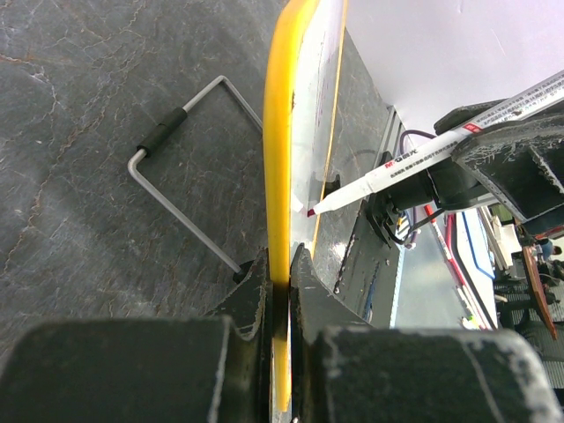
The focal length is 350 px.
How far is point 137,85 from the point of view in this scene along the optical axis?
0.239 meters

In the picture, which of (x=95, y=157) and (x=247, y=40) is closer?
(x=95, y=157)

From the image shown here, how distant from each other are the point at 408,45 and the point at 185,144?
23.51 inches

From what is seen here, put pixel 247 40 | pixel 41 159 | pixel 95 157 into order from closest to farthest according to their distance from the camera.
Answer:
pixel 41 159 → pixel 95 157 → pixel 247 40

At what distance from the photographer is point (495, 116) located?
14.4 centimetres

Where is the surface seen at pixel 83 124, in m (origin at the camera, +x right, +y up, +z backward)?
(-0.120, 0.052, -0.201)

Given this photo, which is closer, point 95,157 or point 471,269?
point 95,157

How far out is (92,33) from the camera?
223mm

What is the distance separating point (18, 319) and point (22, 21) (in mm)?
161

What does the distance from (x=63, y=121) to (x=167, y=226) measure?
8.5cm

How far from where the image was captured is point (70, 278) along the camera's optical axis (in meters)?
0.174

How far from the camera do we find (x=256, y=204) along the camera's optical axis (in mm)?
304

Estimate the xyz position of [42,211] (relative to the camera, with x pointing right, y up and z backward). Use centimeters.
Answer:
(-12.3, 0.0, -17.2)

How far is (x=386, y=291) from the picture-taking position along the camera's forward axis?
46.1cm

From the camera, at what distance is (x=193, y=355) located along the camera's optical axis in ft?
0.104

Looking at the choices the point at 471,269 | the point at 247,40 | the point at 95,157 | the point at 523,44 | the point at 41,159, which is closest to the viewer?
the point at 41,159

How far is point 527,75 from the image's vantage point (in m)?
0.646

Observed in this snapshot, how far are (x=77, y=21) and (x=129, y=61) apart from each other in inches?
1.41

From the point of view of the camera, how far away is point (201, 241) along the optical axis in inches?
9.66

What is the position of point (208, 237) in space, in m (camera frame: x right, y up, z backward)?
(-0.058, -0.018, -0.251)

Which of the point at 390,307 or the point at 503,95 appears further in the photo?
the point at 503,95

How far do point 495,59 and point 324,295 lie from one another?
2.440 ft
